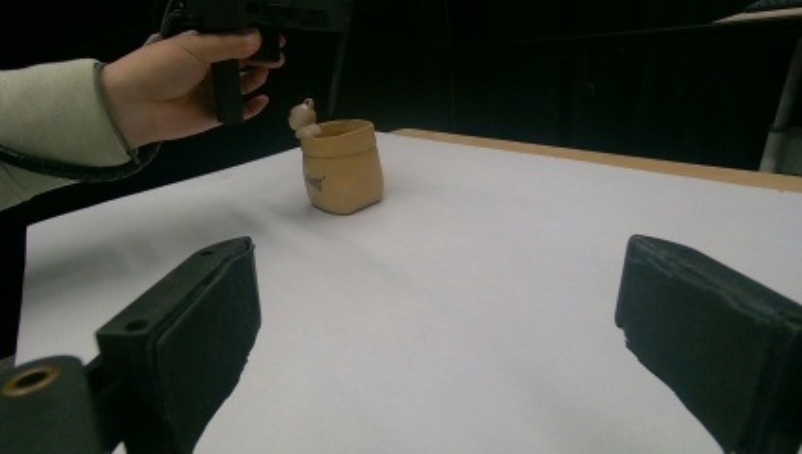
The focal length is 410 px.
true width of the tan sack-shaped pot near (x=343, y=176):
0.07 m
